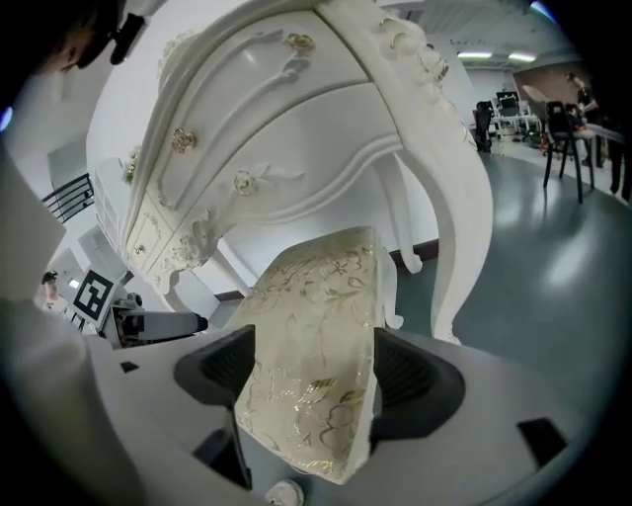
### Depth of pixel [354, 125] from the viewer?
3.8 inches.

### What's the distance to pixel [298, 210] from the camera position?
5.8 inches from the camera.

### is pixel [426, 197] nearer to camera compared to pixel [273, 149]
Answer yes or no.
no

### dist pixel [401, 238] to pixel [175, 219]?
roughly 25.2 inches

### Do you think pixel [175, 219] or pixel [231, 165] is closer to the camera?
pixel [231, 165]

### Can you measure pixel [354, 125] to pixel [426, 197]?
The distance is about 20.1 inches.

